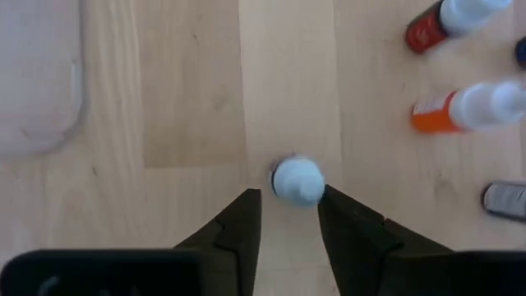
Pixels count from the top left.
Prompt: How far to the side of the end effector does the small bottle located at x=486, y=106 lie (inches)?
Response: Right by 2.7 inches.

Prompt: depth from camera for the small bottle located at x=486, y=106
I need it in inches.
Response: Around 3.6 inches.

